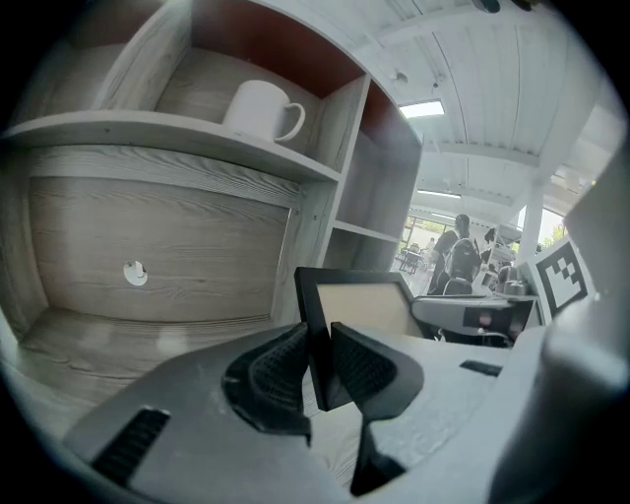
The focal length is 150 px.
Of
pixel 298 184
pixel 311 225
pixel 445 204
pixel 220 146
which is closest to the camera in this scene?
pixel 220 146

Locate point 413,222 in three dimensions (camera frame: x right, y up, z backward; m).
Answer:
(2.791, 0.836, -3.871)

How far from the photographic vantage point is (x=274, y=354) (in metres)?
0.066

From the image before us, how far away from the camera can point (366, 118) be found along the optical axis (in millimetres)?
275

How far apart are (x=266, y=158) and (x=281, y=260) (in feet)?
0.711

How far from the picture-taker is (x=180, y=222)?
199 mm

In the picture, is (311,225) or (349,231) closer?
(311,225)

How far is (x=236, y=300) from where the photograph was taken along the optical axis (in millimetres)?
304

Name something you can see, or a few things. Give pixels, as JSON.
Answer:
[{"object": "white ceramic mug", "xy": [258, 108]}]

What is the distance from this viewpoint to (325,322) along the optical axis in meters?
0.109

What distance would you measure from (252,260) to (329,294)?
23.2 cm

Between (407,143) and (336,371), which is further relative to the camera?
(407,143)

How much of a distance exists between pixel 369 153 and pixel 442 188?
4.630 m

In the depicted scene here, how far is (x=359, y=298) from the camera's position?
131mm

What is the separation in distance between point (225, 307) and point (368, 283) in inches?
12.39

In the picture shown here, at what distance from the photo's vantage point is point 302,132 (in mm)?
258

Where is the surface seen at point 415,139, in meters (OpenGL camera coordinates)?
(0.248, 0.286, -0.283)

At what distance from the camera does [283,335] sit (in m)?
0.082
